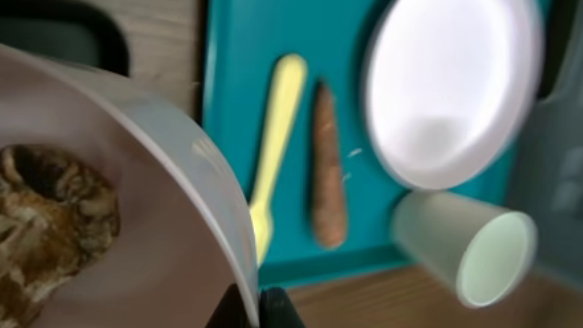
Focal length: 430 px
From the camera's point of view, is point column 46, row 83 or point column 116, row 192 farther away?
Point column 116, row 192, it's more distant.
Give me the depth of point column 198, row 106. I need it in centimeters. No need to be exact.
It's roughly 27 cm from the lens.
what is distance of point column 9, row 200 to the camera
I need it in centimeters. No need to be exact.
11 cm.
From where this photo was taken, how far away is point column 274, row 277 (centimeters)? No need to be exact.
The depth is 33 cm.
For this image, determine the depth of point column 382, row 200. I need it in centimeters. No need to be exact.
I'd say 37 cm.
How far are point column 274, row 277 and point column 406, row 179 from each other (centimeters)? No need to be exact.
It comes to 13 cm.
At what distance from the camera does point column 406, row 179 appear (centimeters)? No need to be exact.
It's roughly 35 cm from the lens.
